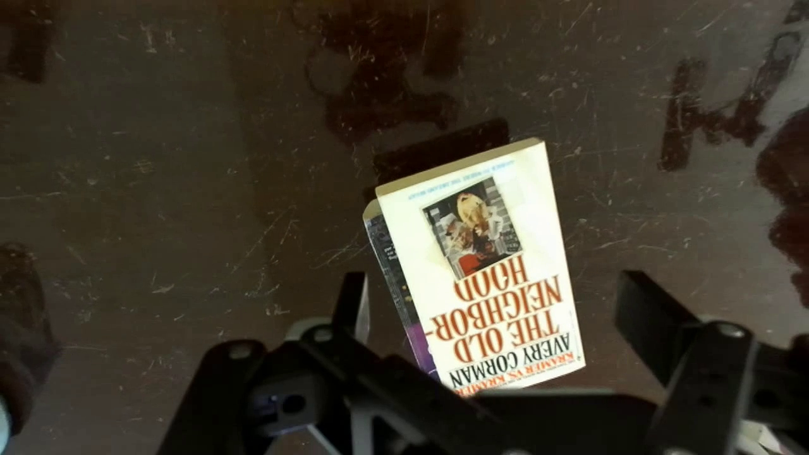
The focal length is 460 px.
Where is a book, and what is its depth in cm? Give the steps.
Position in the image: (462, 220)
Opposite edges: (394, 301), (564, 251)
Span in the image = sqrt((564 - 394)^2 + (301 - 251)^2) = 177 px
True span ≈ 11.8 cm
Depth = focal length * true span / span in the image = 460 * 11.8 / 177 = 30.7 cm
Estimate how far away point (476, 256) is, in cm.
30.3
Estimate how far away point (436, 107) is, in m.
0.31
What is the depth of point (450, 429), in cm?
7.7
